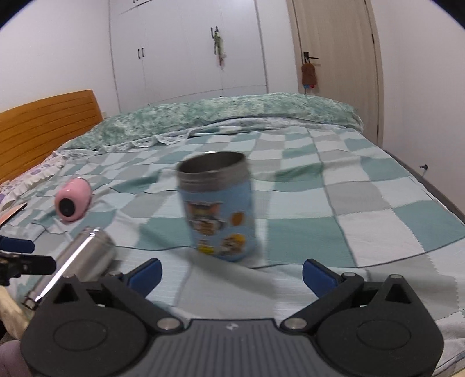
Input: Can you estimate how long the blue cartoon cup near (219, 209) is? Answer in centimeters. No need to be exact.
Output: 13cm
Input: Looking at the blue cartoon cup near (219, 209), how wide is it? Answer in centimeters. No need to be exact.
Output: 7cm
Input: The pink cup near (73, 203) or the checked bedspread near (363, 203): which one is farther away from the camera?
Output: The pink cup
